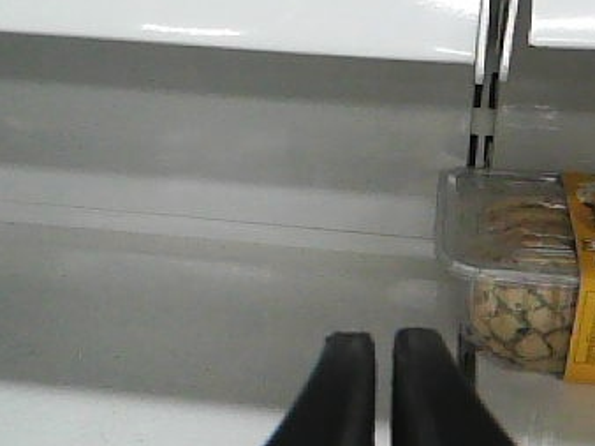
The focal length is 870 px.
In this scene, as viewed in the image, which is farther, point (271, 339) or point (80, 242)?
point (80, 242)

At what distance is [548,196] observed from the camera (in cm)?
58.3

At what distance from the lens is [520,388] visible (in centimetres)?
53.9

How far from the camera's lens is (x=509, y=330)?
1.771 ft

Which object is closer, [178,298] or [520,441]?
[520,441]

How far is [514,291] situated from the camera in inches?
20.41

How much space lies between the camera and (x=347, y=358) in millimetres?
106

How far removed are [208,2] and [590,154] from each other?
1.395 ft

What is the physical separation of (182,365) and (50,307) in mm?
126

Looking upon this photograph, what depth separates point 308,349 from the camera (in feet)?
1.934

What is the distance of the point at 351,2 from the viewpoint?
0.261m

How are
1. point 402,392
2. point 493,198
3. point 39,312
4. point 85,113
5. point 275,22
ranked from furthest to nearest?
point 85,113, point 39,312, point 493,198, point 275,22, point 402,392

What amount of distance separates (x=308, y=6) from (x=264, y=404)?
32.7 cm

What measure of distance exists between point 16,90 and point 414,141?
0.316 metres

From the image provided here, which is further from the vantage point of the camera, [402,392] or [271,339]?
[271,339]

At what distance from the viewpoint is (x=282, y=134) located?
670 millimetres

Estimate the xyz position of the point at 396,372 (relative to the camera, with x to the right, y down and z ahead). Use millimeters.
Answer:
(12, 18, 104)

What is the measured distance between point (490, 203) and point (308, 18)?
34.5cm

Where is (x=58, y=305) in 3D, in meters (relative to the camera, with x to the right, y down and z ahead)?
(-0.169, 0.059, 0.647)

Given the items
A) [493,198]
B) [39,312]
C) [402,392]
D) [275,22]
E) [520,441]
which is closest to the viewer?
[402,392]

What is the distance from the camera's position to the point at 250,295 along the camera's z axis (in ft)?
2.135

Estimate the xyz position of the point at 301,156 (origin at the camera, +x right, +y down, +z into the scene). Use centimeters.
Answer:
(0.3, -5.2, 67.4)

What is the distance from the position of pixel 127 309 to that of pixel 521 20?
44.2 centimetres
